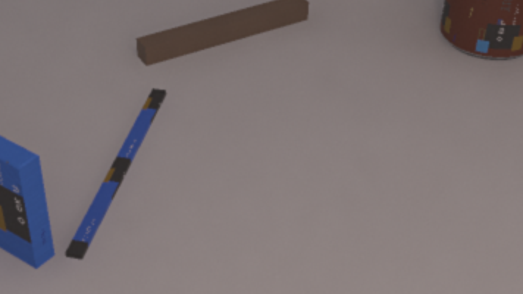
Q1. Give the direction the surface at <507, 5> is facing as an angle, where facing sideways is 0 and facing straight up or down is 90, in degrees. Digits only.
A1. 0

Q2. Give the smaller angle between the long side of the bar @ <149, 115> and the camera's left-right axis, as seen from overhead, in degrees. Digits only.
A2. 78

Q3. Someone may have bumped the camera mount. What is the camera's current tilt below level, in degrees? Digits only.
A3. 37

